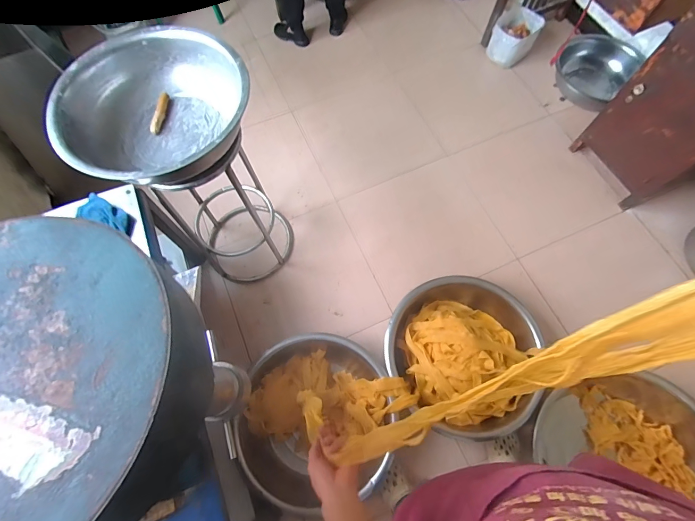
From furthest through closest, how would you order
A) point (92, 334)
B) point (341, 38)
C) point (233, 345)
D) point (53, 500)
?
point (341, 38), point (233, 345), point (92, 334), point (53, 500)

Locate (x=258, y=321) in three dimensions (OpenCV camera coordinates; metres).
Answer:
(-0.361, 0.249, 1.429)

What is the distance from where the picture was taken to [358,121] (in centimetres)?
181.4

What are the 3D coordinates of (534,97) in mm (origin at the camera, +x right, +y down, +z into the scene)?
(1010, -884, 1911)

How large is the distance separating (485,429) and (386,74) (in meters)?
1.806

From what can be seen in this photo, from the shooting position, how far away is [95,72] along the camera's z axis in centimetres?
84.4

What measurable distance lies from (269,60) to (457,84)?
105.3 centimetres

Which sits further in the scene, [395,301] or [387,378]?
[395,301]

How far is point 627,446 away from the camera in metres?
1.223

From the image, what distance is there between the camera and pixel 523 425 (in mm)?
1164

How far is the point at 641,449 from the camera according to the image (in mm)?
1206

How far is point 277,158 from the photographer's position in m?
1.710

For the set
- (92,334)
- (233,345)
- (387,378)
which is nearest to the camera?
(92,334)

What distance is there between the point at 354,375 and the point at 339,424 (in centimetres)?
18.6

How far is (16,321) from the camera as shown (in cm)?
27.5

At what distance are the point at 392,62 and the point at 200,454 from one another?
2093 mm

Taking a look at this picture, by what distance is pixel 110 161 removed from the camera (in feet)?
2.835

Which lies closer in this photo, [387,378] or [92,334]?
[92,334]

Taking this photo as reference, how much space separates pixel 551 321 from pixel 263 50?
203.4 centimetres

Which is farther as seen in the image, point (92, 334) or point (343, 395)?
point (343, 395)

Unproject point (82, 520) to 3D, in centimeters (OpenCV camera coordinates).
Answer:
(-15.6, 15.3, 20.8)

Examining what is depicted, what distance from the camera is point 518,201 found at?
162.8 cm

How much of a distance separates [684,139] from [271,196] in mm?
1603
